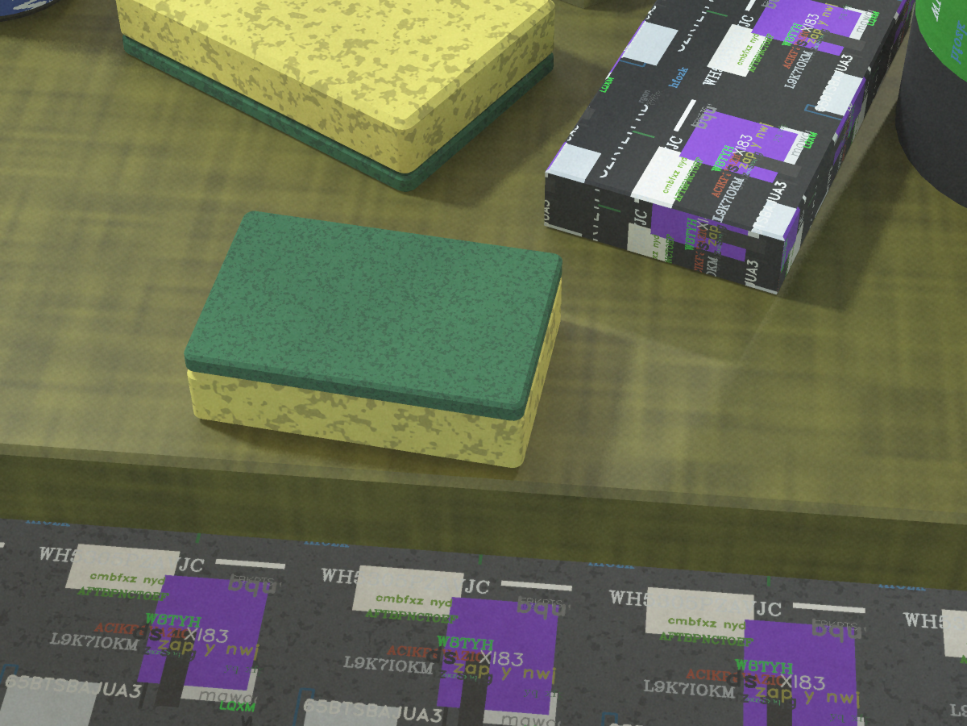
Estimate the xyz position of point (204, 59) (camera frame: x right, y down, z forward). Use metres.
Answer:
(-0.082, -0.089, 0.584)

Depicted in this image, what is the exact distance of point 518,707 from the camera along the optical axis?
1.295 meters

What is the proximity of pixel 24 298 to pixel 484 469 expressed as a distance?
13.9 cm

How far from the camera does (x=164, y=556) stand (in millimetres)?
1383

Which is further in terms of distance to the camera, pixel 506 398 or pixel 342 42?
pixel 342 42

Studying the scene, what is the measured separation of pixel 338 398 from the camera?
487mm

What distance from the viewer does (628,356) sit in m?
0.519

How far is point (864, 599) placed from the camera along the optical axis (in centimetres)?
135.4

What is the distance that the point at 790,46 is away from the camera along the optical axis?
0.575 meters

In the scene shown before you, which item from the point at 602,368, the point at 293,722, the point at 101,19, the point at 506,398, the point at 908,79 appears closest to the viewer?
the point at 506,398

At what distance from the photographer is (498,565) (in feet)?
4.515

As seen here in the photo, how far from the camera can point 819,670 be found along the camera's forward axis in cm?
131.4

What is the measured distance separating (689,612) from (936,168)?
0.819 metres

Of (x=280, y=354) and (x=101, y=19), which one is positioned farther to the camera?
(x=101, y=19)

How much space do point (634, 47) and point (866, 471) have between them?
0.504 ft

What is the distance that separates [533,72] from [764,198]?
97 mm

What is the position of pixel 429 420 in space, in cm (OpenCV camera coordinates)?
(-1.3, 1.4, 48.4)
